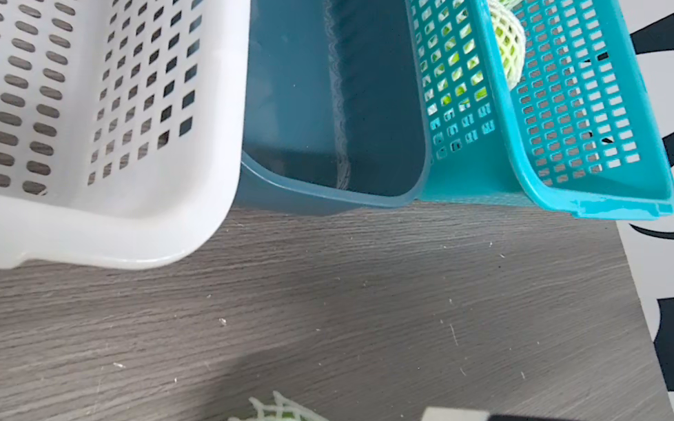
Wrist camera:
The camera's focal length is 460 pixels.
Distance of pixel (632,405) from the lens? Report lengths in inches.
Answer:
22.2 inches or so.
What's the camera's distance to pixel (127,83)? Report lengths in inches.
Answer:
Around 7.7 inches.
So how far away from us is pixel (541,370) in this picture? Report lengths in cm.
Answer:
Depth: 45.8 centimeters.
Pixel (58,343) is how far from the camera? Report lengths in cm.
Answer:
That's 18.5 centimeters.
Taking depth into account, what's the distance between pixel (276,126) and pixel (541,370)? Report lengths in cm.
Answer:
Around 32.3 centimeters.
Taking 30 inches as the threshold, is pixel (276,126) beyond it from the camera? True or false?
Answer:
False
